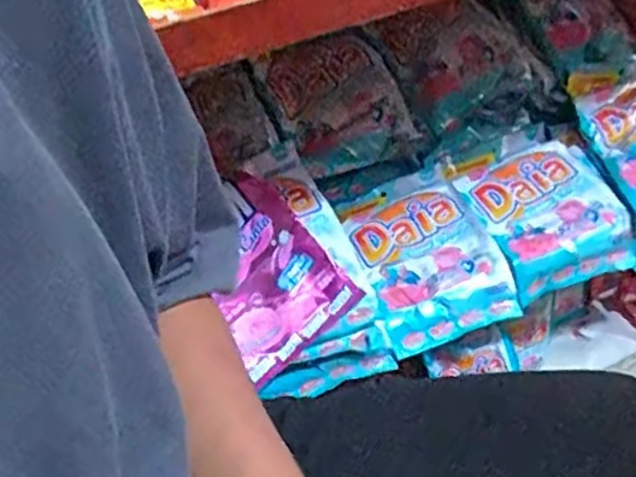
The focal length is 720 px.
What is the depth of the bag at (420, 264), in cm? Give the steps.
Endpoints: (400, 177), (461, 336)
Actual size ≈ 18.3 cm
Apparent size = √((461 - 400)² + (336 - 177)²) = 170 px
Distance = focal length × actual size / apparent size = 720 × 18.3 / 170 = 77.5 cm
